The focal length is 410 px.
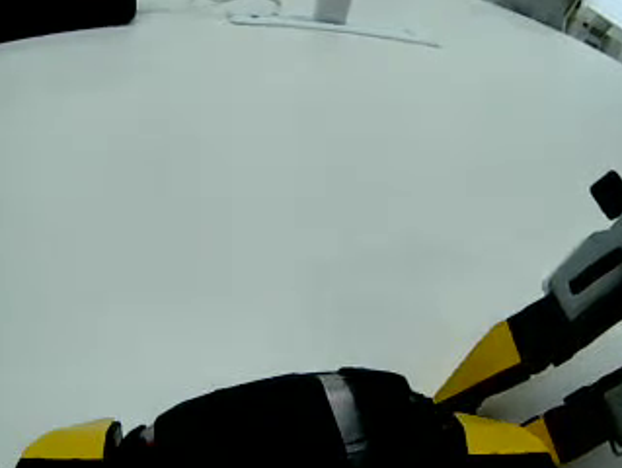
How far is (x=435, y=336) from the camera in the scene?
0.188m

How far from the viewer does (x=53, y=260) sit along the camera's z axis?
0.173m

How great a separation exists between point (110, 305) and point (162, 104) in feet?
0.541

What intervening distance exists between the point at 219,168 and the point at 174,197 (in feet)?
0.117

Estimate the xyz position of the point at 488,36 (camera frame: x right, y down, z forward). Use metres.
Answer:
(0.314, -0.345, 0.622)

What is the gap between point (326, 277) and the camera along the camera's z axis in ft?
0.656

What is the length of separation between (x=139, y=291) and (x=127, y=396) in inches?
1.97

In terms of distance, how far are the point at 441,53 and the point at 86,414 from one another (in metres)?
0.513

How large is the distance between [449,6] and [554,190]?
61.0 cm

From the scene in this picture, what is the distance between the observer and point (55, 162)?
216mm

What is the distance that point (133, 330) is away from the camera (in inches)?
6.33

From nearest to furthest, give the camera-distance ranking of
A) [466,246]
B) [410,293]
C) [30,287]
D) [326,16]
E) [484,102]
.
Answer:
[30,287]
[410,293]
[466,246]
[484,102]
[326,16]

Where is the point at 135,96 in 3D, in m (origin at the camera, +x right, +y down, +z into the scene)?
(-0.130, -0.101, 0.275)

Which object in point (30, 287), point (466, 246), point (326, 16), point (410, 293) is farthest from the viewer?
point (326, 16)

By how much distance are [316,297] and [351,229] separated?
51mm

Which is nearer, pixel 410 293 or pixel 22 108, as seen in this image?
pixel 410 293

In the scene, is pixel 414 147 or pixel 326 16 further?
pixel 326 16

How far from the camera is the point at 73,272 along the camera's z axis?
17.2 centimetres

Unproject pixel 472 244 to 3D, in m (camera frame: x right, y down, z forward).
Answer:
(0.097, 0.007, 0.236)

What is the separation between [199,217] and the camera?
0.210m

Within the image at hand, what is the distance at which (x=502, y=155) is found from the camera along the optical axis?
318 millimetres

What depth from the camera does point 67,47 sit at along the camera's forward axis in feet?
1.035

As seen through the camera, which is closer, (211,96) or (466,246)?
(466,246)
